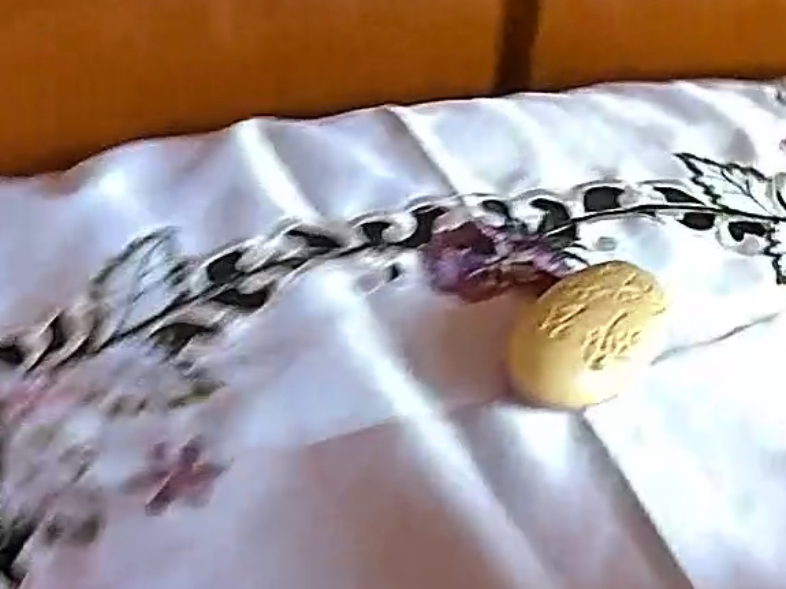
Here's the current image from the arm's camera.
### Give your best guess for how wide the soap located at (589, 335) is. Give it in inches.
1.6

